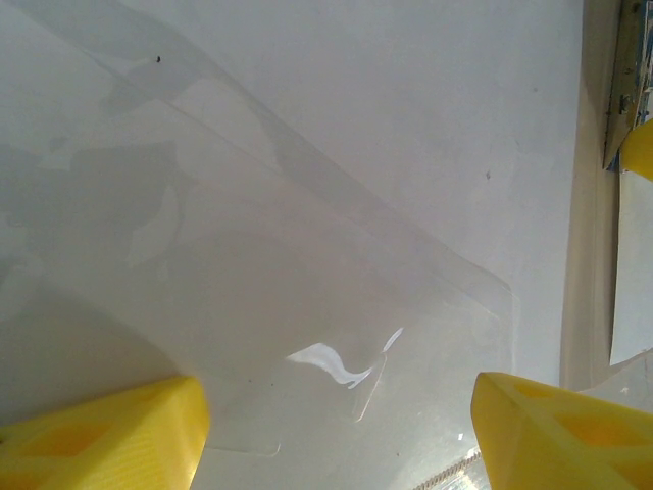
Of the surface at (566, 400) and the files at (307, 287), the shallower in depth is the surface at (566, 400).
Measured from the camera, the surface at (369, 334) is 4.6 inches away.
Looking through the camera, the surface at (26, 352) is about 2.9 inches away.
The surface at (381, 468) appears at a camera distance of 5.0 inches.
Compared with the surface at (24, 419), the surface at (421, 120) is farther from the lens by 1.7 inches.
The z-distance from the camera to the surface at (274, 135) is 3.7 inches.
A straight line from the files at (307, 287) to the surface at (24, 419) would be 2.5 inches long.
